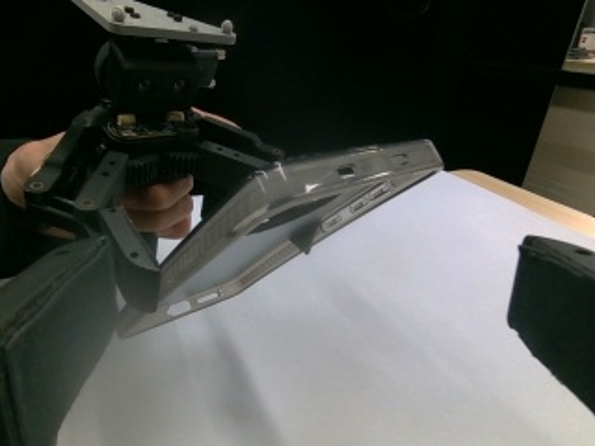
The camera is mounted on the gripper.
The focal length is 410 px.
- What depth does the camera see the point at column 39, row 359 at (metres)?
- 0.052 metres
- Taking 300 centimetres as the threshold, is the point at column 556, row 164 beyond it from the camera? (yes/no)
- no
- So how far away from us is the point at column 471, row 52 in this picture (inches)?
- 52.3 inches
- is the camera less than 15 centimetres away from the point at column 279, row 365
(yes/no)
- no
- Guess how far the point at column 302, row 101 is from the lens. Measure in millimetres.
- 1205 millimetres
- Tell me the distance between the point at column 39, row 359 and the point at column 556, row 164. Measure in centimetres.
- 181.8 centimetres
